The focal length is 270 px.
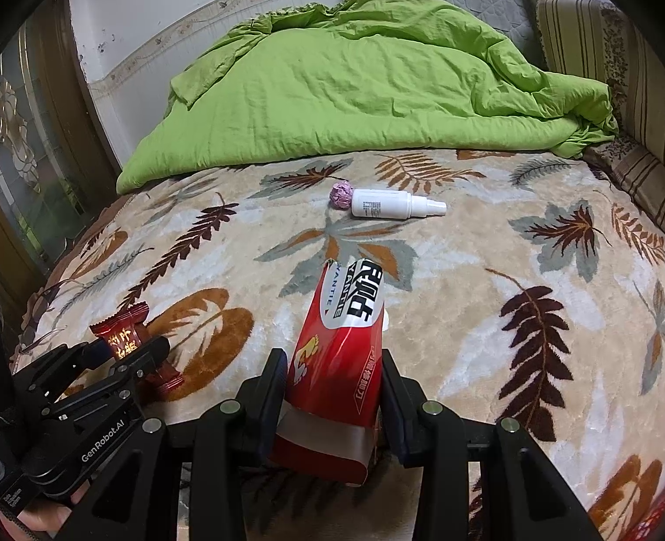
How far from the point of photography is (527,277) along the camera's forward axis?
6.95 inches

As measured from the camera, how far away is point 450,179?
308 millimetres

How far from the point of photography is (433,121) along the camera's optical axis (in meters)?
0.394

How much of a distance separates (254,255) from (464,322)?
0.201 metres

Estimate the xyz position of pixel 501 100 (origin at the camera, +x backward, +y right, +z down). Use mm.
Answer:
(-377, 336, -345)

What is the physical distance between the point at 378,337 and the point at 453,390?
0.216 feet

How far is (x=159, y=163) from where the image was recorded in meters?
0.500

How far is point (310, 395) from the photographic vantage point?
9.1cm

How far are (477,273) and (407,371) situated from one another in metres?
0.104

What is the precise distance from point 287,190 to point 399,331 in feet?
0.912

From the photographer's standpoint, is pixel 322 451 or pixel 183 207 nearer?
pixel 322 451

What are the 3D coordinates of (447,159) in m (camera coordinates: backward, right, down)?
(-0.369, 0.179, -0.176)

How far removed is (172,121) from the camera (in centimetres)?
49.9

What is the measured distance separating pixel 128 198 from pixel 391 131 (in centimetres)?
66.9

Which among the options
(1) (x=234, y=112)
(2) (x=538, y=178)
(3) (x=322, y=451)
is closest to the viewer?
(3) (x=322, y=451)

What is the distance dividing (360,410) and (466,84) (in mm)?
625

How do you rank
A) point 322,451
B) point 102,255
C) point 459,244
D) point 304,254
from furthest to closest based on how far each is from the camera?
point 102,255 → point 304,254 → point 459,244 → point 322,451

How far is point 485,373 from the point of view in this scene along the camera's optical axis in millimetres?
129

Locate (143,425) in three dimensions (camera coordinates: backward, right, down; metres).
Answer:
(-0.059, -0.060, 0.048)

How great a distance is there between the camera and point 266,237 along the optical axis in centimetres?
28.3

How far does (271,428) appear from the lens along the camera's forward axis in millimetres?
77

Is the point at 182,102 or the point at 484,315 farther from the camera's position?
the point at 182,102

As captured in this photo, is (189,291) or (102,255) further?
(102,255)
